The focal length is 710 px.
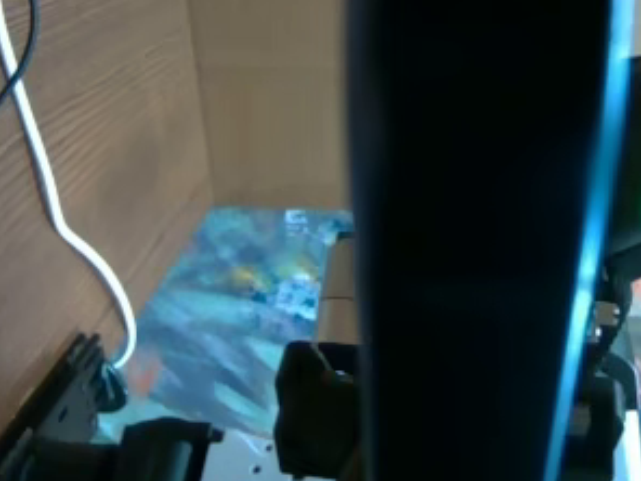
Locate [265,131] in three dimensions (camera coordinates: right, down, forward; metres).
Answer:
(-0.074, -0.155, 1.008)

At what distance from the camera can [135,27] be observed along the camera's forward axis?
0.783 metres

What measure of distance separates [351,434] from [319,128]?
2.686ft

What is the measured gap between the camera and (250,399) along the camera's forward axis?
126.3 centimetres

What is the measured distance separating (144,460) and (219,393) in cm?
75.4

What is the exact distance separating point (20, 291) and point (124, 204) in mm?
195

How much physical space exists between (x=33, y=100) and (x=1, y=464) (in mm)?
281

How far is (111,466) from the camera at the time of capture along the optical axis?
543mm

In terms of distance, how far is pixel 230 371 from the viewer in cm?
123.9

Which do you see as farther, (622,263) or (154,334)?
(154,334)

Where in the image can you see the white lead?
(9,57)

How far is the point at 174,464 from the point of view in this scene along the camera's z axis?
1.693ft

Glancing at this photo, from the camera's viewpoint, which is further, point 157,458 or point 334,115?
point 334,115

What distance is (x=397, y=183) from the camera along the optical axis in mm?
44

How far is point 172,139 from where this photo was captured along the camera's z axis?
2.953 feet

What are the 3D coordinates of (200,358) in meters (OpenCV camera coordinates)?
(-0.195, 0.196, 1.229)

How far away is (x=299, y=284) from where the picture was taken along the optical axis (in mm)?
1124

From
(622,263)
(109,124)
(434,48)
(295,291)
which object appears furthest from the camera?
(295,291)
